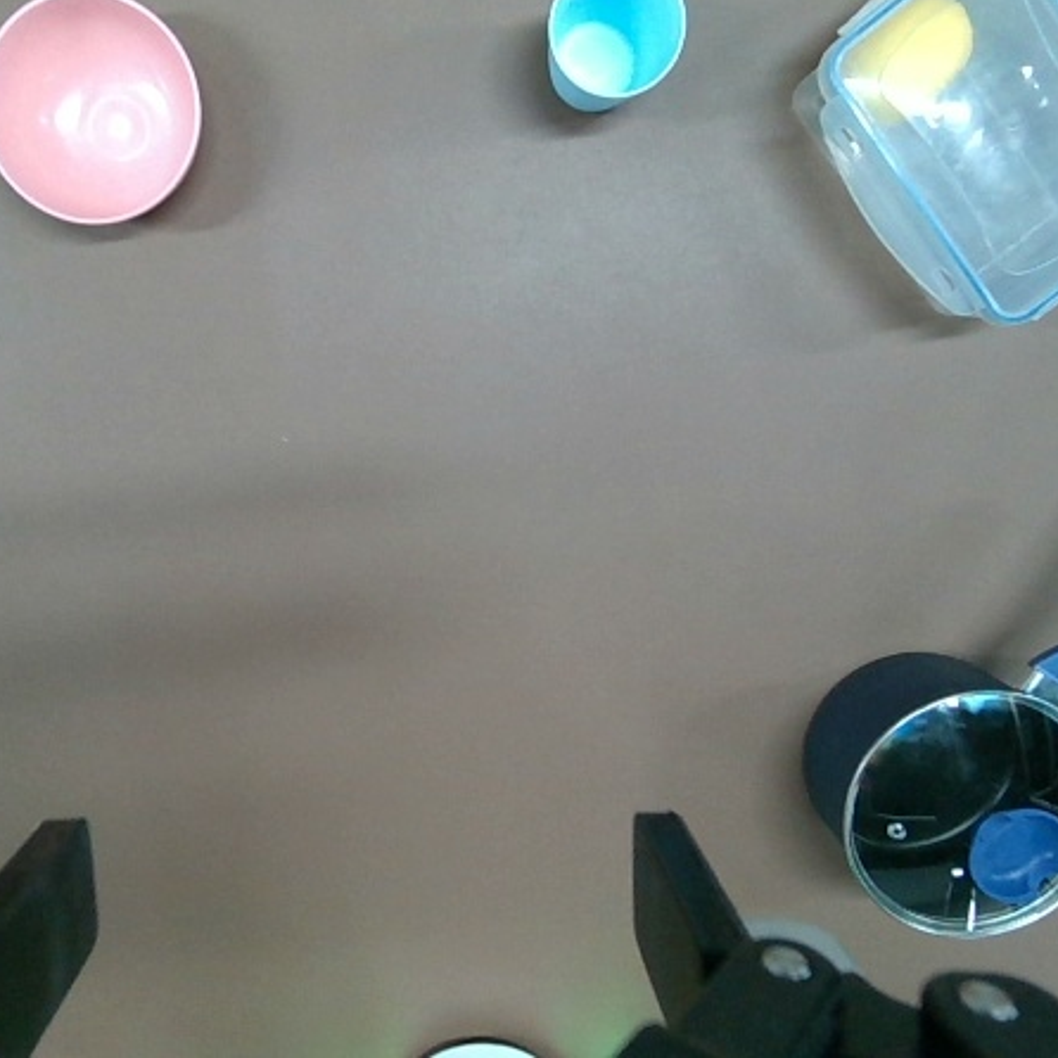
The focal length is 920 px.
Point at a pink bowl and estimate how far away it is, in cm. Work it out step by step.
Location: (86, 79)
Opposite edges: (11, 184), (165, 30)
Size in the image = √((165 − 11)² + (184 − 30)²) = 218 px
Actual size ≈ 13.3 cm
Depth = focal length × actual size / size in the image = 920 × 13.3 / 218 = 56.1 cm
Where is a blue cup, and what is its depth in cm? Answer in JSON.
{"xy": [620, 8], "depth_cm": 55.1}
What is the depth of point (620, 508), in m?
0.64
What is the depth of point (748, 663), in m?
0.66
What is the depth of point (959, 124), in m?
0.54
